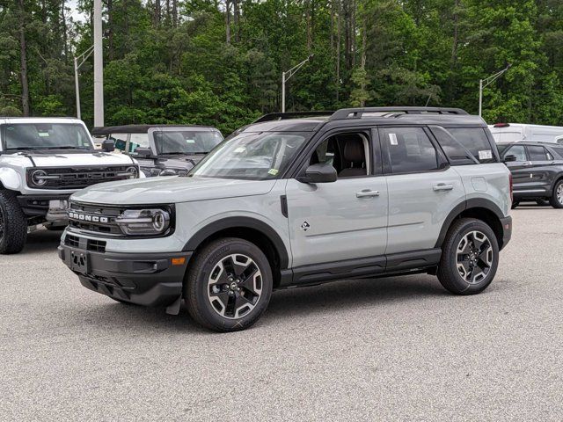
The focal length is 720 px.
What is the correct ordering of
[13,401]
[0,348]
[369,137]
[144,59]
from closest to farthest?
1. [13,401]
2. [0,348]
3. [369,137]
4. [144,59]

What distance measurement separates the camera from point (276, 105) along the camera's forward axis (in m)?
63.9

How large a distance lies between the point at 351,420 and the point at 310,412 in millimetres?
249

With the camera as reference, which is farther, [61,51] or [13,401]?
[61,51]

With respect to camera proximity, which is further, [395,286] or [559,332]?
[395,286]

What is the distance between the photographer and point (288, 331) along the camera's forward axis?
5.98 metres

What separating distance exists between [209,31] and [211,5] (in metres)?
4.98

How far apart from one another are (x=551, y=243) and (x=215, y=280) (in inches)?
296

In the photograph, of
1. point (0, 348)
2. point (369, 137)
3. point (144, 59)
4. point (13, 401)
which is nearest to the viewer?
point (13, 401)

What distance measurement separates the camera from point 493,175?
24.8 feet

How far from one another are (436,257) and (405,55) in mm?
67505

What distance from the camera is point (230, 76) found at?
193 ft

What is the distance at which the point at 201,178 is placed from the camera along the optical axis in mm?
6555

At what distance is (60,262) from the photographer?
981 centimetres

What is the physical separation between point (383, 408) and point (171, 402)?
126 centimetres

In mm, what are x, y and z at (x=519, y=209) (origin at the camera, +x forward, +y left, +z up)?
(19250, -6391, 35)

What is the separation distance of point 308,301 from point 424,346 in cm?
192

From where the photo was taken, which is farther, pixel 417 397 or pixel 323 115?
pixel 323 115

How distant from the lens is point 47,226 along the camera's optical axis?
11.0 m

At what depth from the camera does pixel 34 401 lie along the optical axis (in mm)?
4316

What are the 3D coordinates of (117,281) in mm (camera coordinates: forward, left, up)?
(5652, 1294, -558)

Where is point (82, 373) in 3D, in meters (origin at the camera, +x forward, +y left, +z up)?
(4.84, 1.35, -1.10)

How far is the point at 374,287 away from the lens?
7.91 metres
